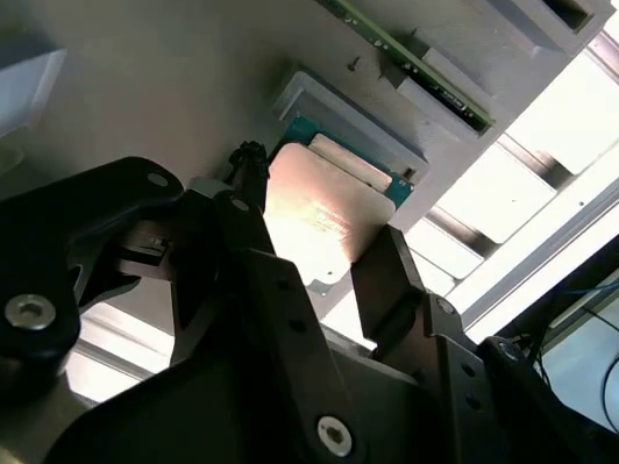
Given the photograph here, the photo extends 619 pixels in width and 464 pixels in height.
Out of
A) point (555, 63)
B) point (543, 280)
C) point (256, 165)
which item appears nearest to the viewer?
point (256, 165)

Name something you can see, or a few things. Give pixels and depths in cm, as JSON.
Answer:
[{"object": "green memory stick", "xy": [382, 34], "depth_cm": 12.9}]

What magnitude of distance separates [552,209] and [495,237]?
0.081 feet

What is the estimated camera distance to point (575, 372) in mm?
1222

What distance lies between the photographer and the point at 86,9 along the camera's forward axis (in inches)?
5.76

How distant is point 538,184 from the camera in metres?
0.188

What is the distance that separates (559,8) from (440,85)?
0.125 feet

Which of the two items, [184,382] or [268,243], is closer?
[184,382]

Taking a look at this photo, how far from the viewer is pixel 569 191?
0.190 metres

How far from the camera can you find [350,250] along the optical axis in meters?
0.156

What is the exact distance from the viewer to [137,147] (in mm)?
170

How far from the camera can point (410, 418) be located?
8.4 centimetres

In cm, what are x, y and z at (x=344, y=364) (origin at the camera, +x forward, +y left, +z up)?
(8.8, -0.7, -2.5)

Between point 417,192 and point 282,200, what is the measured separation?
61 mm

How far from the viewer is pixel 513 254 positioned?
205 millimetres

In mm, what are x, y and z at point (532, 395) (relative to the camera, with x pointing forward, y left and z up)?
(99, -47, -35)

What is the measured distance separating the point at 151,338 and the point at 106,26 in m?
0.145

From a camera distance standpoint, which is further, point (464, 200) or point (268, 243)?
point (464, 200)
